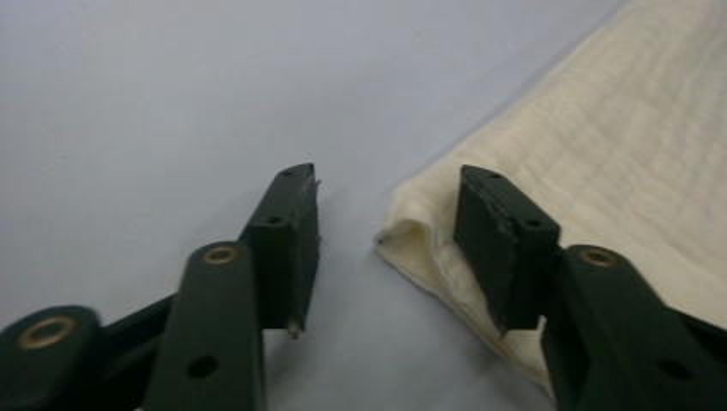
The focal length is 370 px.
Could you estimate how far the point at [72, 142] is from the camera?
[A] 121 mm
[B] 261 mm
A
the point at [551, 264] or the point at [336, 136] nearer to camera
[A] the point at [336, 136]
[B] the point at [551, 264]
B
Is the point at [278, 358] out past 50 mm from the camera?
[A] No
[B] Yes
B
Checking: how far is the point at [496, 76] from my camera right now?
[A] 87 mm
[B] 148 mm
B
